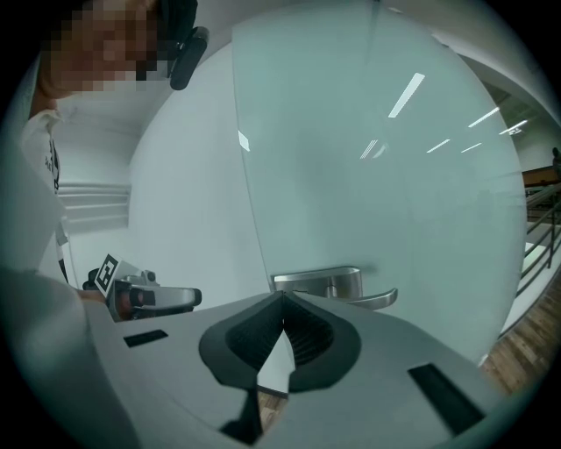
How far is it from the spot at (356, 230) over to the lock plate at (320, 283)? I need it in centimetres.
13 cm
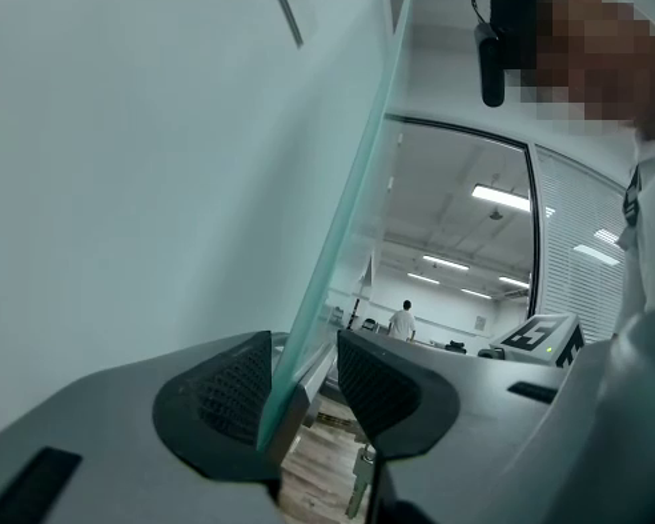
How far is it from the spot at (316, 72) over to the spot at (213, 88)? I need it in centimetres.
20 cm
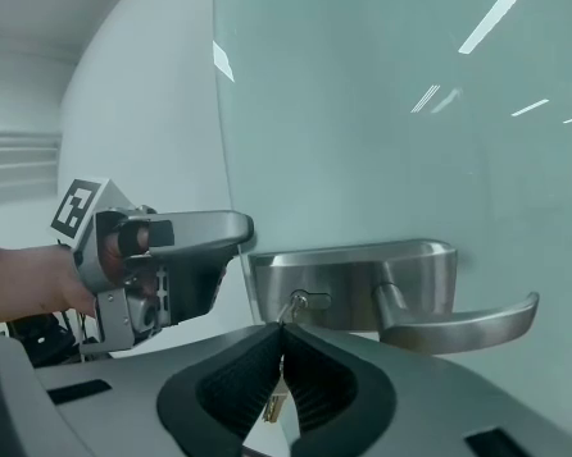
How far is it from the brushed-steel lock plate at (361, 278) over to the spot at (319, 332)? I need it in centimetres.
7 cm
